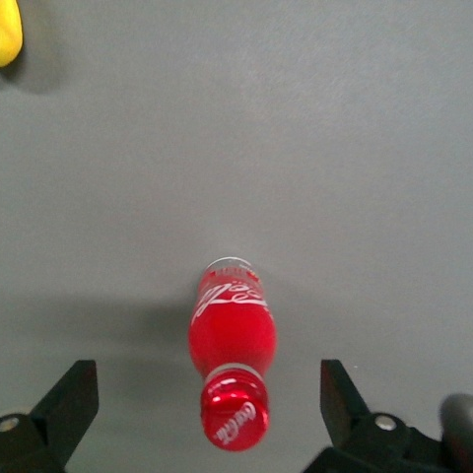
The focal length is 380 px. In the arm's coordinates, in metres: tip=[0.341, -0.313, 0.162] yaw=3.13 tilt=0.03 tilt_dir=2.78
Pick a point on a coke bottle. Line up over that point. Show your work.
Coke bottle: pixel (231, 330)
Where the gripper would land: (207, 328)
Error right in the picture ≈ 0.012 m
Error up in the picture ≈ 0.000 m
Picture right, in the arm's axes = (cos(yaw), sin(yaw)) = (cos(3.13), sin(3.13)) = (-1.000, 0.012)
Picture up, in the arm's axes = (-sin(yaw), cos(yaw)) = (-0.012, -1.000)
Move = error right × picture right + error up × picture up = 0.012 × (-1.000, 0.012) + 0.000 × (-0.012, -1.000) = (-0.012, 0.000) m
Goal = tip + move = (0.341, -0.313) + (-0.012, 0.000) = (0.329, -0.313) m
Distance to move = √((-0.012)² + 0.000²) = 0.012 m
Already lined up (within 0.02 m)? 0.012 < 0.02, so yes
